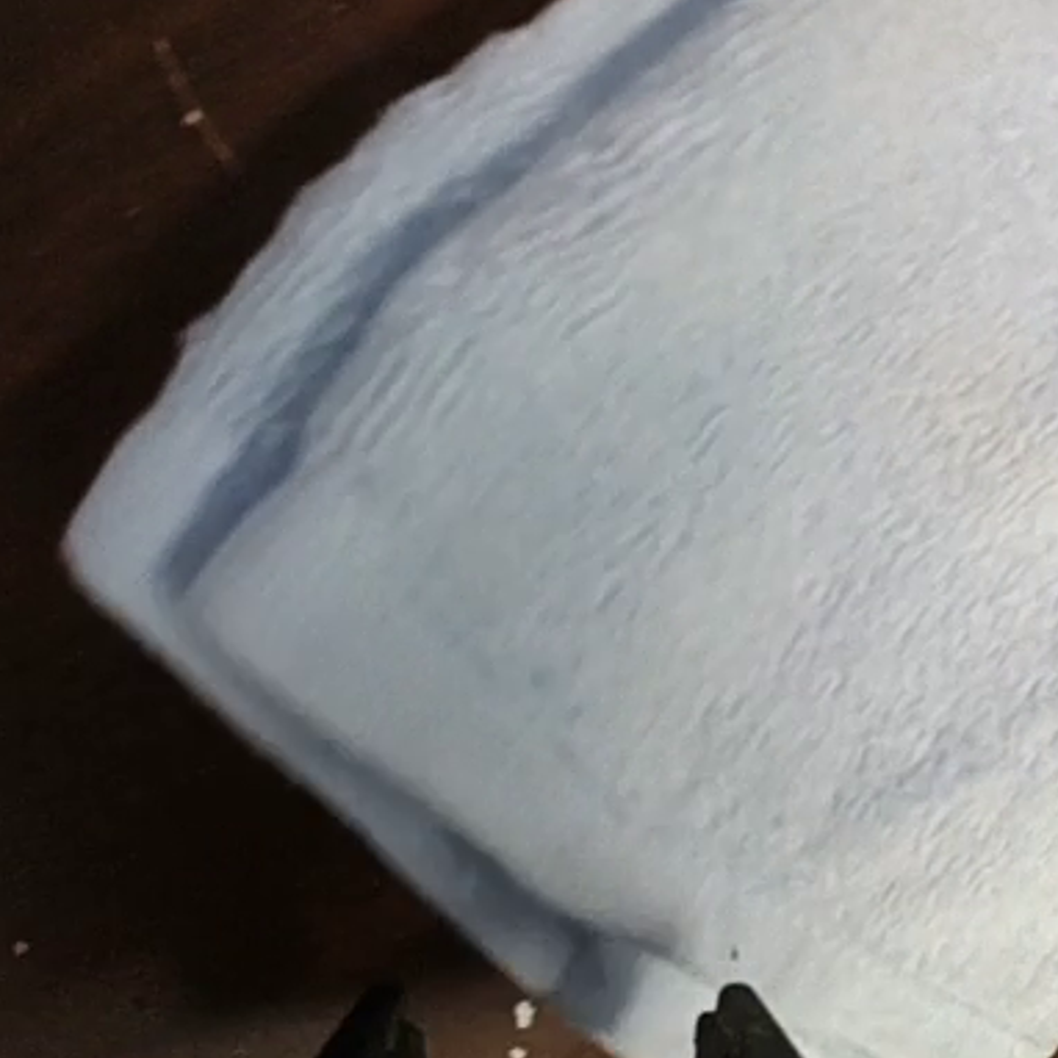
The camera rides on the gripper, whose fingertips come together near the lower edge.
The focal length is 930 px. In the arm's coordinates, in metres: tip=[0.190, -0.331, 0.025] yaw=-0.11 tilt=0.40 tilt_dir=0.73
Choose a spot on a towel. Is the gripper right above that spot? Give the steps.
Towel: at (787, 488)
Spot straight below the gripper: (523, 954)
Offset right in the image ≈ 0.027 m
Offset up in the image ≈ 0.057 m
Image right, in the arm's axes = (cos(yaw), sin(yaw)) = (cos(-0.11), sin(-0.11)) = (0.994, -0.110)
Image up, in the arm's axes = (-sin(yaw), cos(yaw)) = (0.110, 0.994)
Move = offset right × image right + offset up × image up = 0.027 × (0.994, -0.110) + 0.057 × (0.110, 0.994) = (0.033, 0.054) m
Goal = tip + move = (0.190, -0.331) + (0.033, 0.054) = (0.223, -0.277) m
Length of the move = √(0.033² + 0.054²) = 0.063 m
Lined up (within 0.02 m)? 0.063 ≥ 0.02, so no
